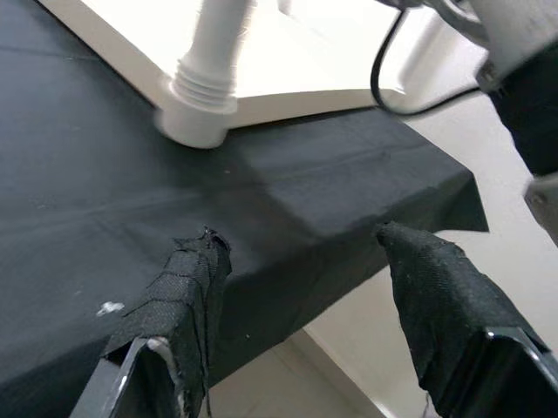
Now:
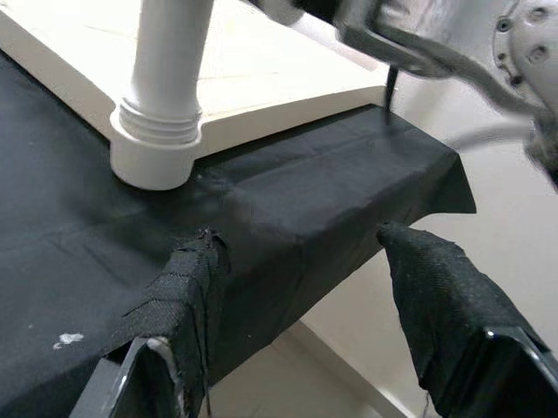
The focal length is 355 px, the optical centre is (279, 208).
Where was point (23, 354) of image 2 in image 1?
[70, 317]
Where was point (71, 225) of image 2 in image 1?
[111, 206]
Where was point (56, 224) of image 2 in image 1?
[98, 203]
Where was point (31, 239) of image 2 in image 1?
[77, 214]
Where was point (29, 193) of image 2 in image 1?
[74, 173]
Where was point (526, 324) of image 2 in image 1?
on the gripper
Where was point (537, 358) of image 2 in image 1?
on the gripper
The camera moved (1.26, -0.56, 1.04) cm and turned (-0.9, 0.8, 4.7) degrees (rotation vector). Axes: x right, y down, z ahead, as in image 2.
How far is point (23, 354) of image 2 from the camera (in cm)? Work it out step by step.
Match in image 1: (70, 317)
Lens distortion: small
Without the rotation = (70, 317) rotated by (0.9, -0.8, -4.7) degrees = (74, 329)
Disparity in x = 74 − 23 = 51 px
Pixels from centre = 74 − 279 = -205 px
Depth = (focal length × move right − pixels from centre × move ahead) ÷ disparity = (355 × 1.26 − (-205) × 1.04) ÷ 51 = (447.3 − (-213.2)) ÷ 51 = 660.5 ÷ 51 = 13.0 cm
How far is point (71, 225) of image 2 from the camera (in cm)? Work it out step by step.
Match in image 1: (111, 206)
Lens distortion: small
Without the rotation = (111, 206) rotated by (0.9, -0.8, -4.7) degrees = (105, 214)
Disparity in x = 105 − 71 = 34 px
Pixels from centre = 105 − 279 = -174 px
Depth = (focal length × move right − pixels from centre × move ahead) ÷ disparity = (355 × 1.26 − (-174) × 1.04) ÷ 34 = (447.3 − (-180.96)) ÷ 34 = 628.26 ÷ 34 = 18.5 cm
